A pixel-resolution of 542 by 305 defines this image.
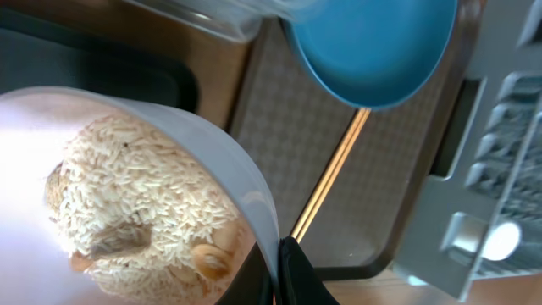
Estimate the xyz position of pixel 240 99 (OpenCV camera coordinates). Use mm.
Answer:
(-31, -51, 261)

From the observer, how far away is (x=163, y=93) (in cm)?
23.2

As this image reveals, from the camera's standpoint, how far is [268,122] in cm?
27.9

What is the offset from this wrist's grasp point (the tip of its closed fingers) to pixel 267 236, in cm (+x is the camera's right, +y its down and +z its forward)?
(-0.1, -1.0, -1.9)

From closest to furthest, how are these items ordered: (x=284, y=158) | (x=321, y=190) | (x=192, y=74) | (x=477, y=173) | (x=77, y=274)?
1. (x=77, y=274)
2. (x=192, y=74)
3. (x=284, y=158)
4. (x=321, y=190)
5. (x=477, y=173)

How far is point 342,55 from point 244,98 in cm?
12.2

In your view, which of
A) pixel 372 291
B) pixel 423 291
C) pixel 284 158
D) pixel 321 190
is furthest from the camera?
pixel 423 291

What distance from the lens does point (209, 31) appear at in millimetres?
235

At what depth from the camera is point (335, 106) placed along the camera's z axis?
0.311m

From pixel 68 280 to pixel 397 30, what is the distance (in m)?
0.368

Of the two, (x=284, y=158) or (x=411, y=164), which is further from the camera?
(x=411, y=164)

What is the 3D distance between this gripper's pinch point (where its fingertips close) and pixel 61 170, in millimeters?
89

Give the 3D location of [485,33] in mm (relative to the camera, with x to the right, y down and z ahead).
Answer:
(297, -167, 380)

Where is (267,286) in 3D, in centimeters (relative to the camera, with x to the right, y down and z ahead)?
(-0.1, 3.0, 6.2)

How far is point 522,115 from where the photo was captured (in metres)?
0.330

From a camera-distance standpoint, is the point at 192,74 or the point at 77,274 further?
the point at 192,74

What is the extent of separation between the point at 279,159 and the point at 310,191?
0.059 metres

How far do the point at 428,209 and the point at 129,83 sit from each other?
1.356 feet

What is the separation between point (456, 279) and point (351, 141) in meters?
0.232

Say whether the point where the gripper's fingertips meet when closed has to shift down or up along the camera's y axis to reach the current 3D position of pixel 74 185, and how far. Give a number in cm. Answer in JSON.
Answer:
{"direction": "up", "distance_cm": 2.1}

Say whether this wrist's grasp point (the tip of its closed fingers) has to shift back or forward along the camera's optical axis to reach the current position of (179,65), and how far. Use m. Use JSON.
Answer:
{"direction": "forward", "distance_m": 0.136}

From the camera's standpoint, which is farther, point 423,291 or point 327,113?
point 423,291

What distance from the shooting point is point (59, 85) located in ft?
0.652

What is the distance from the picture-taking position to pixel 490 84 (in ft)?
1.191

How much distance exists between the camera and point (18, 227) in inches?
4.19

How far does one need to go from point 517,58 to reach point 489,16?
7.9cm

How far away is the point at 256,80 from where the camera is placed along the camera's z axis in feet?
0.863
